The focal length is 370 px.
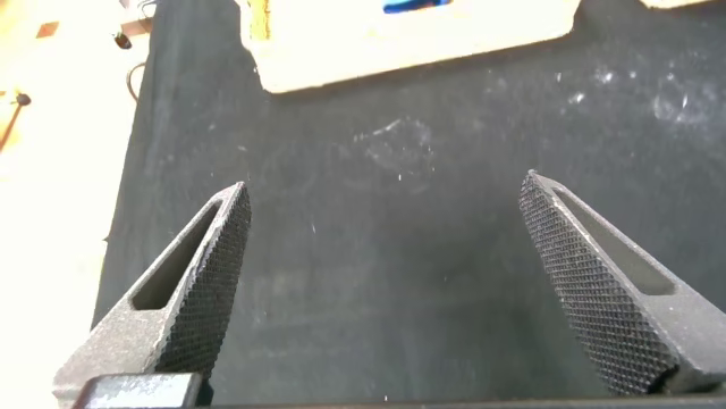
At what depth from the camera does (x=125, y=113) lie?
1926 millimetres

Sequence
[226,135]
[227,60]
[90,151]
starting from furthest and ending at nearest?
[90,151], [227,60], [226,135]

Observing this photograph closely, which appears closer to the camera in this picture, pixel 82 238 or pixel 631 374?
pixel 631 374

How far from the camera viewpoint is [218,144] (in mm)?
440

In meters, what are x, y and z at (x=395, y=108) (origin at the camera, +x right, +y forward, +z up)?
(0.046, 0.429, 0.110)

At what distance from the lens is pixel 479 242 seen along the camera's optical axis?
0.339 metres

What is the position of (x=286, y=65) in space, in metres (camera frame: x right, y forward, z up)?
(-0.082, 0.431, 0.162)

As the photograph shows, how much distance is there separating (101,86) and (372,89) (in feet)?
7.228

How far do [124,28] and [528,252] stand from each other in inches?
105.48

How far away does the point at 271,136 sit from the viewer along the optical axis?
43.4 cm

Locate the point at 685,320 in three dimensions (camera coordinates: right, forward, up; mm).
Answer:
(63, 69, -22)

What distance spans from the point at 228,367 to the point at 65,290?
160.0 cm

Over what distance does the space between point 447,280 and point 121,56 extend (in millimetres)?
2507

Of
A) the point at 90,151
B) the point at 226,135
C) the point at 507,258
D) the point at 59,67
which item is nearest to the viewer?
the point at 507,258

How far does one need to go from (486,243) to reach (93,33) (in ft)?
9.302

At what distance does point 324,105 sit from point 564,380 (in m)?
0.364

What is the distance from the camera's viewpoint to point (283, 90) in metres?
0.464

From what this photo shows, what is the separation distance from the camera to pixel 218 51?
52.4 cm

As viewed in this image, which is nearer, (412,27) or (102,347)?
(102,347)

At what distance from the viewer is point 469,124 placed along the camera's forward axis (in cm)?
40.5

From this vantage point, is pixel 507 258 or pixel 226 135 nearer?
pixel 507 258

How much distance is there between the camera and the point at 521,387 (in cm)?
27.9

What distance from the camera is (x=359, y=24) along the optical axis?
49.4 centimetres
